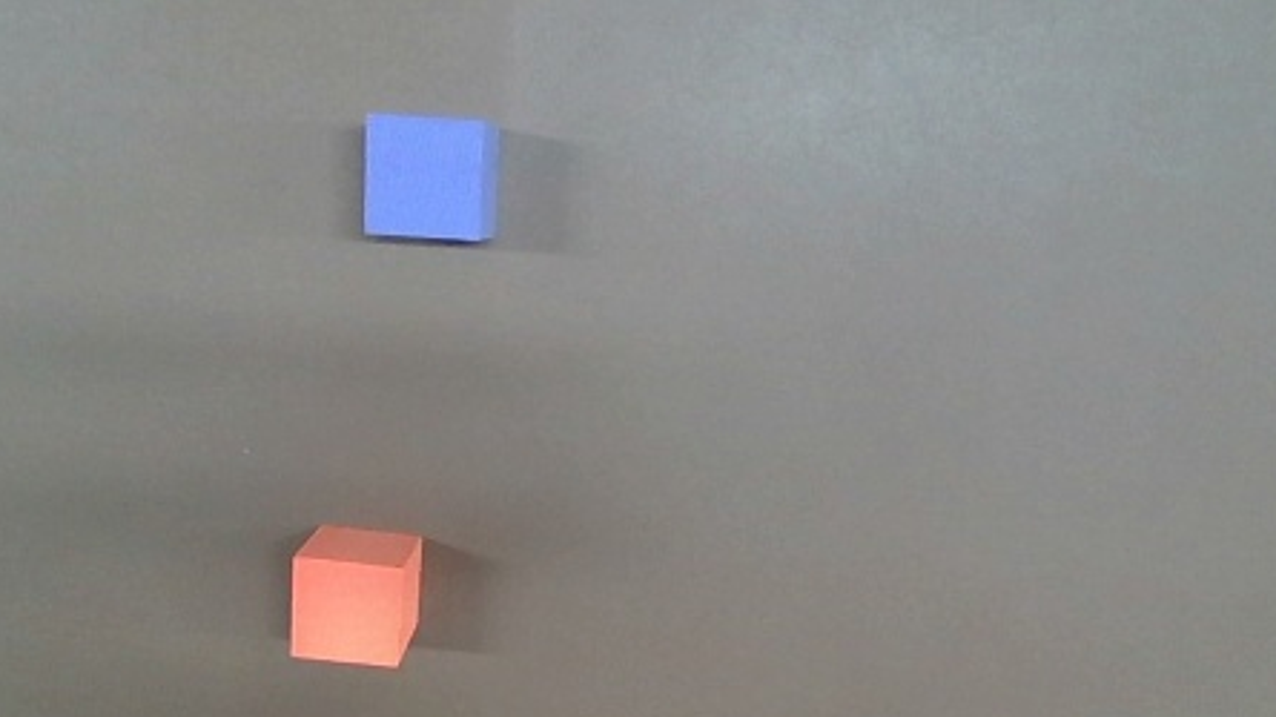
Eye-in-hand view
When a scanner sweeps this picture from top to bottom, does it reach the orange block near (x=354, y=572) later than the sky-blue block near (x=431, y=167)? yes
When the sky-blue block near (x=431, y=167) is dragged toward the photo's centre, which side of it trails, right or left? left
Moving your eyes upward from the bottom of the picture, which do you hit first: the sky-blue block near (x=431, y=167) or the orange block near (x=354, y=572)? the orange block
